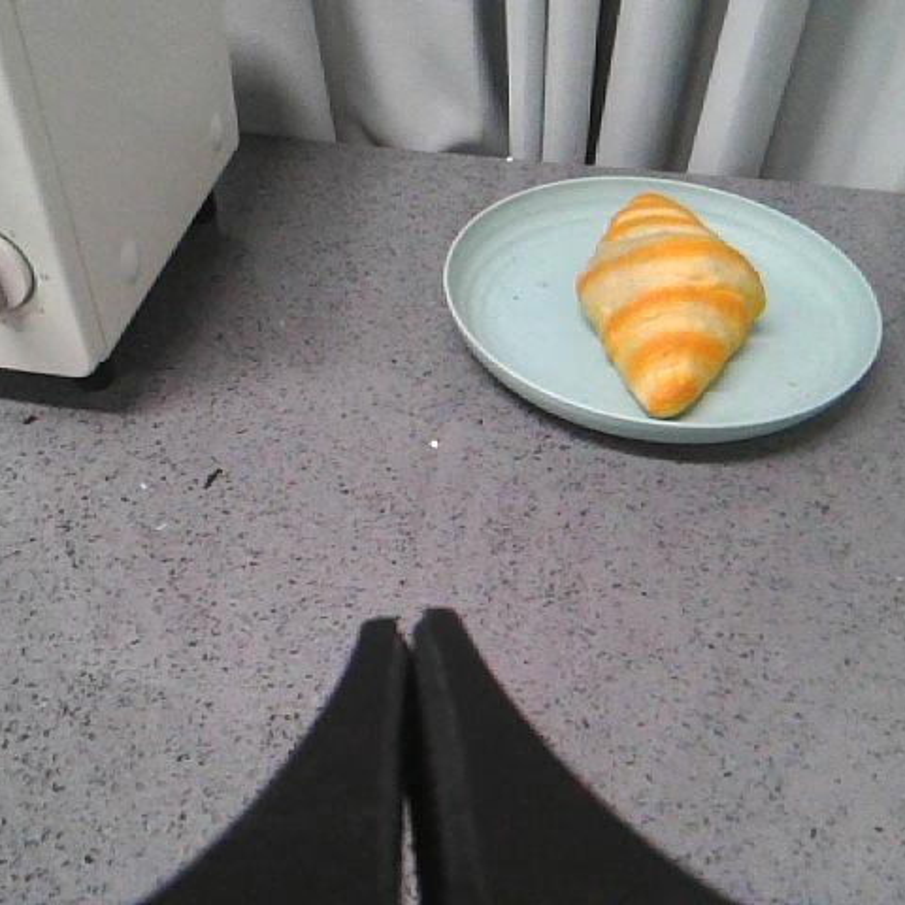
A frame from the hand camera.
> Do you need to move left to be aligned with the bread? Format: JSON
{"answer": false}
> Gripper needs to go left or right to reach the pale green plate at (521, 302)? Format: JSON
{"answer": "right"}
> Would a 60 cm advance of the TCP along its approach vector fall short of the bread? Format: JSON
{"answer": false}
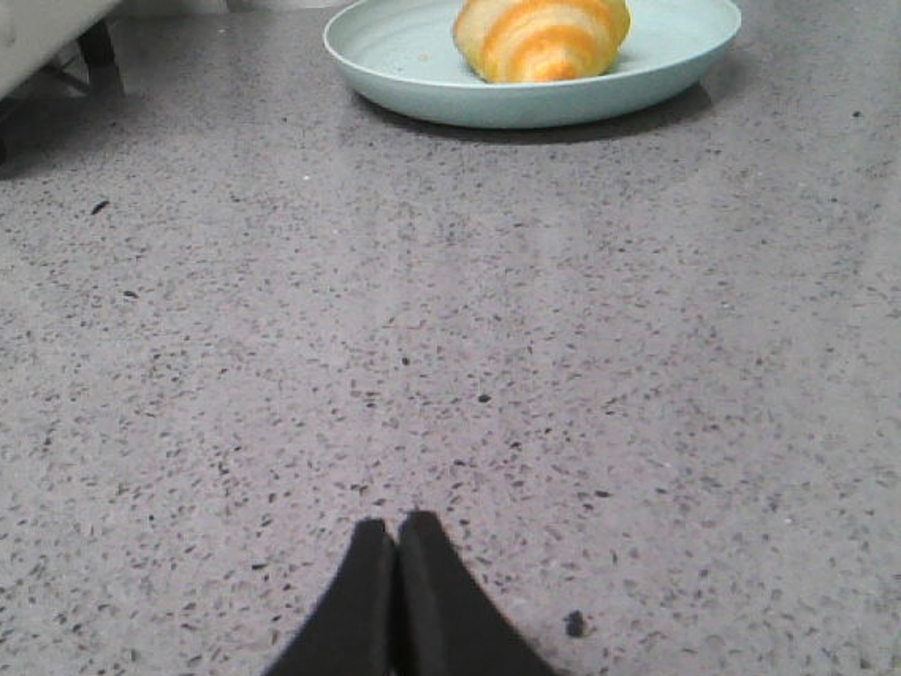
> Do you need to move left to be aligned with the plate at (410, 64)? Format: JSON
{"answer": false}
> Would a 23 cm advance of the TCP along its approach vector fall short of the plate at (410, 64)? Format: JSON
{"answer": true}
